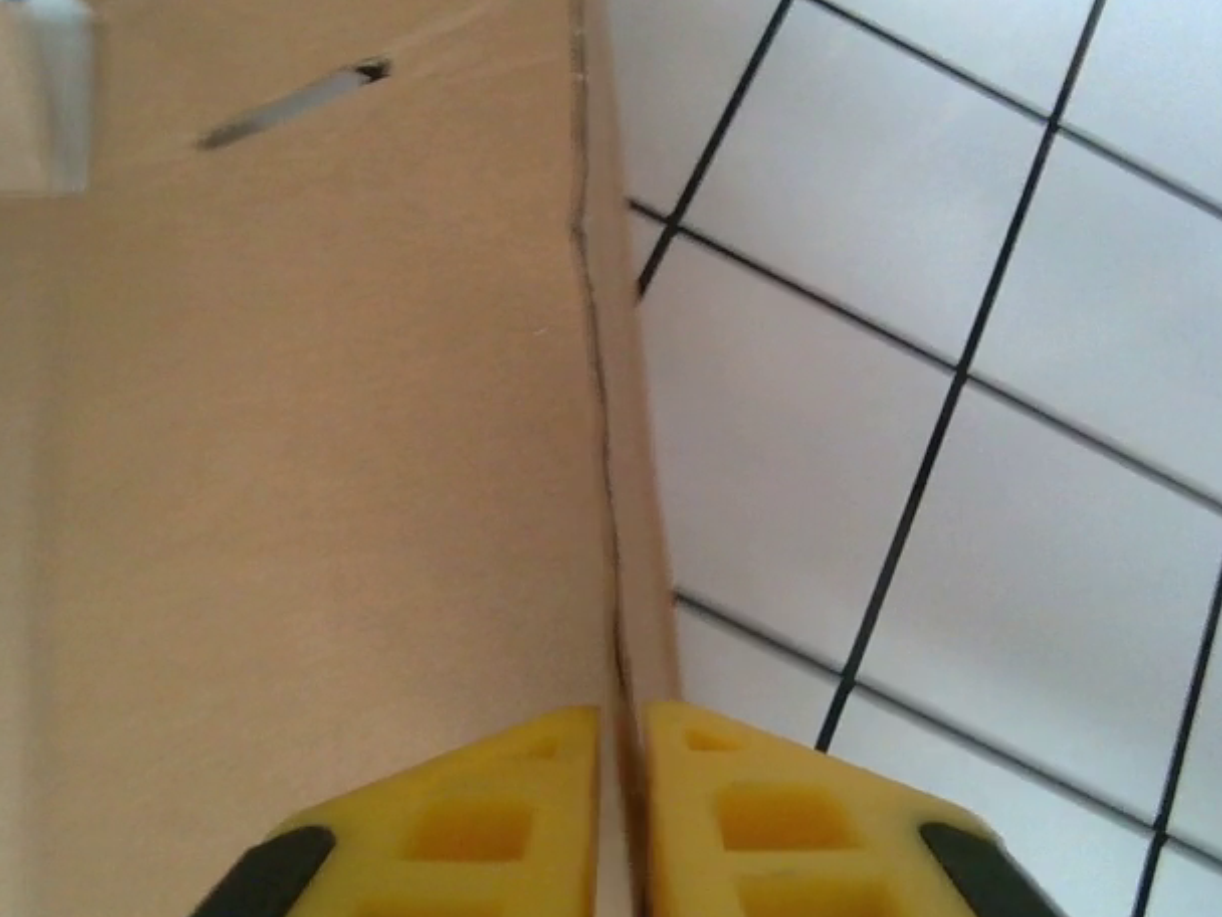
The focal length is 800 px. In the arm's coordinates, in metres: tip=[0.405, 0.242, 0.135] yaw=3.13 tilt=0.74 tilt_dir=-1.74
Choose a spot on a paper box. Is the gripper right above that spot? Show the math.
Paper box: at (304, 485)
Where the gripper would land: (556, 705)
Error right in the picture ≈ -0.065 m
Error up in the picture ≈ 0.056 m
Picture right, in the arm's axes = (cos(yaw), sin(yaw)) = (cos(3.13), sin(3.13)) = (-1.000, 0.012)
Picture up, in the arm's axes = (-sin(yaw), cos(yaw)) = (-0.012, -1.000)
Move = error right · picture right + error up · picture up = -0.065 · (-1.000, 0.012) + 0.056 · (-0.012, -1.000) = (0.064, -0.057) m
Target = tip + move = (0.405, 0.242) + (0.064, -0.057) = (0.469, 0.185) m
Distance to move = √(0.064² + (-0.057)²) = 0.086 m
Lined up (within 0.02 m)? 0.086 ≥ 0.02, so no
